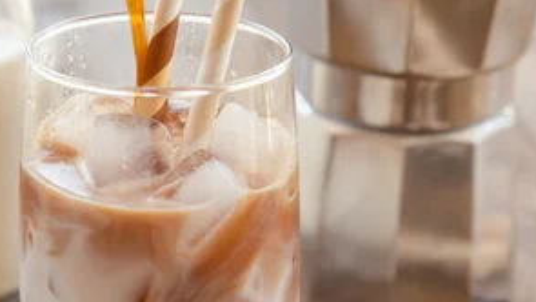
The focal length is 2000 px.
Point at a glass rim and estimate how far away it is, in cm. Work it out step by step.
Position in the image: (157, 91)
Edges: (26, 57), (291, 62)
Apparent size = sqrt((291 - 26)**2 + (62 - 57)**2) = 265 px
Physical size ~ 6.1 cm
Distance from the camera = focal length * physical size / apparent size = 2000 * 6.1 / 265 = 46.0 cm
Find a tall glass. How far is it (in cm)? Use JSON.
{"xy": [158, 299], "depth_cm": 46.0}
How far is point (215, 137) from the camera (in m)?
0.457
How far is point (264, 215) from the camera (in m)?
0.465
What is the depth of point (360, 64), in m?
0.576
